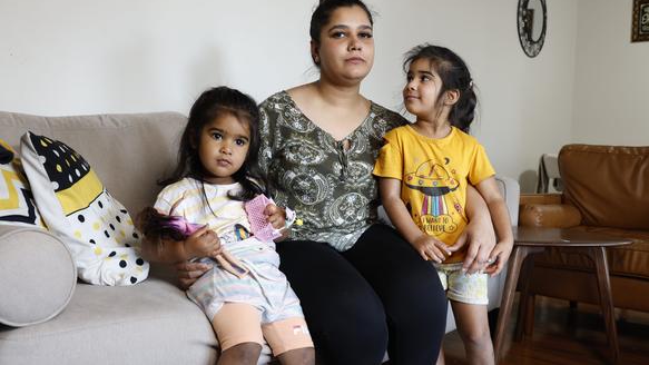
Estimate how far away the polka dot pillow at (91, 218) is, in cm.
131.2
